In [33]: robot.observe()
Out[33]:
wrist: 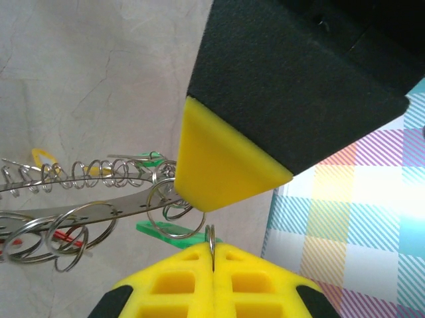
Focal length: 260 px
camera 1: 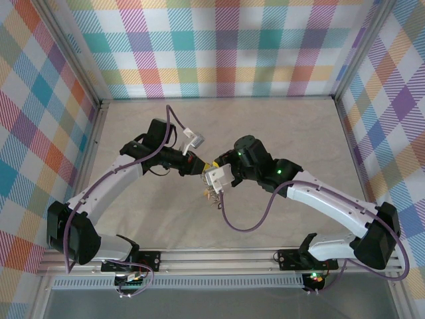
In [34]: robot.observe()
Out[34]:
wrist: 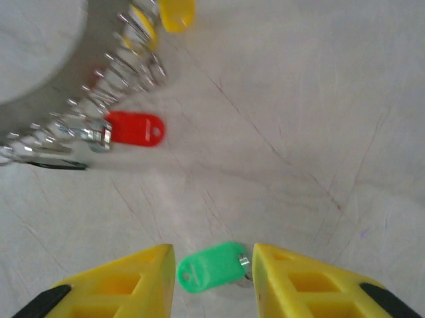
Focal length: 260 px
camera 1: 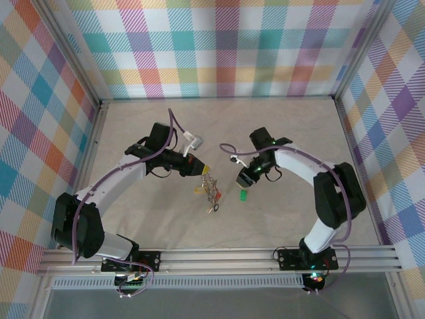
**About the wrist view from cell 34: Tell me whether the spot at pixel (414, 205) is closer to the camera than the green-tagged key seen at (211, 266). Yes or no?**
yes

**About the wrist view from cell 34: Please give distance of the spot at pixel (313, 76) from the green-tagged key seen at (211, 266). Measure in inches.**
5.0 inches

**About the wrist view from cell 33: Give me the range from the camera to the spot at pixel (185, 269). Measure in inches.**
2.8 inches

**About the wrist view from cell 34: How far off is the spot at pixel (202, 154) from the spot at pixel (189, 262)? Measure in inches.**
2.7 inches

